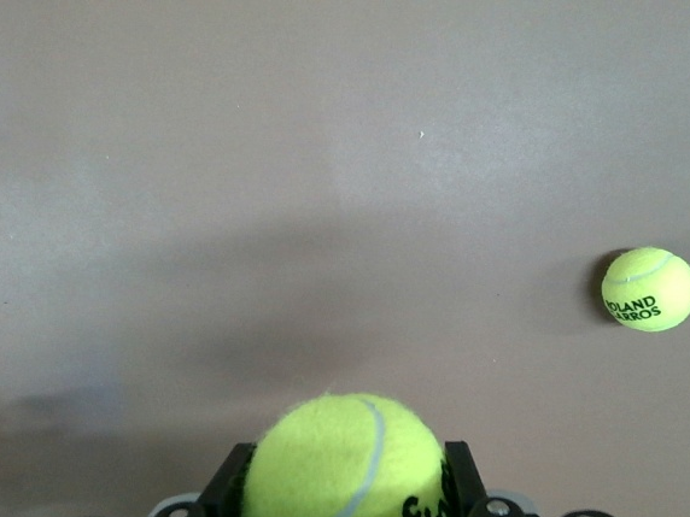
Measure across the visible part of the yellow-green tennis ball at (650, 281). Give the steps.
Physical size ≈ 6.6 cm
Endpoints: (650, 247), (650, 330)
Size in pixels = 330 − 247 = 83 px
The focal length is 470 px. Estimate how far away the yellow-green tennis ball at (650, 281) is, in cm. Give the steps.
Distance from the camera = focal length × physical size / size in pixels = 470 × 6.6 / 83 = 37.4 cm
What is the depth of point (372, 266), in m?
0.406
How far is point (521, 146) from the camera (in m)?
0.386
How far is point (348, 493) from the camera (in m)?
0.114
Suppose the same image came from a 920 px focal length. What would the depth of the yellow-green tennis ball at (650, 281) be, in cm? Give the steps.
Distance from the camera = focal length × physical size / size in pixels = 920 × 6.6 / 83 = 73.2 cm
